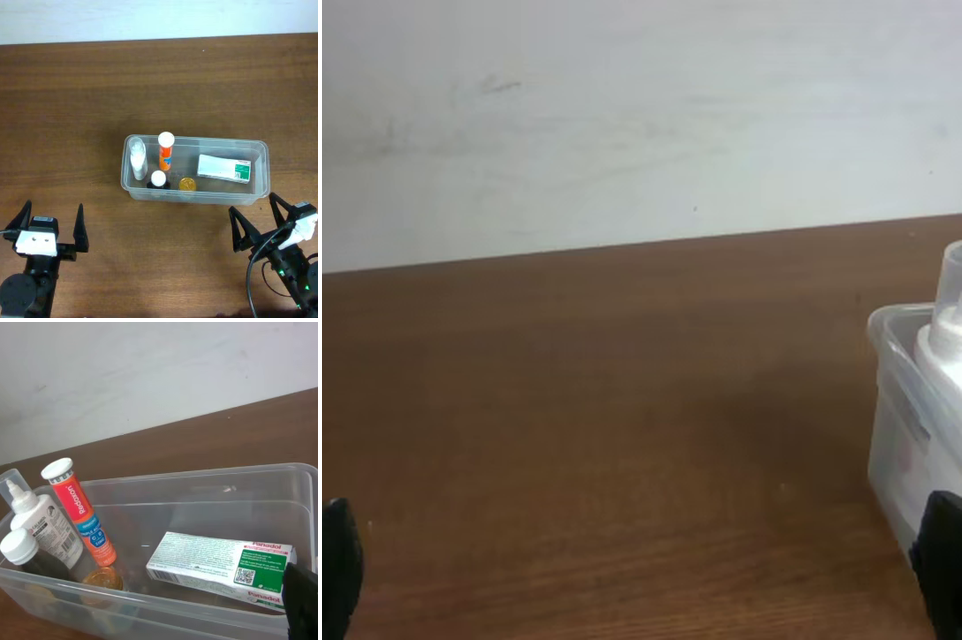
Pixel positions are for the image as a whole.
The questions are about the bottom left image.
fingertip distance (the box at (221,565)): 179 mm
